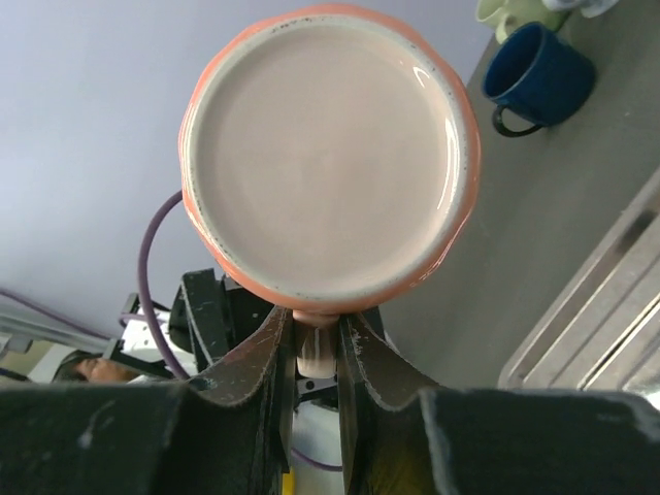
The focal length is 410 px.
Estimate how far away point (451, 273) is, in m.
0.557
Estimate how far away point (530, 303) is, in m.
0.415
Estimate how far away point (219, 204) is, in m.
0.100
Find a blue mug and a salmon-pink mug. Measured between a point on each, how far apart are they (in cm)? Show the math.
Blue mug: at (539, 77), depth ≈ 42.4 cm
Salmon-pink mug: at (328, 138), depth ≈ 9.9 cm
Difference in the image plane ≈ 27.2 cm
Depth difference = 42.4 − 9.9 = 32.5 cm
Straight-line distance = √(difference in the image plane² + depth difference²) = √(27.2² + 32.5²) = 42.4 cm
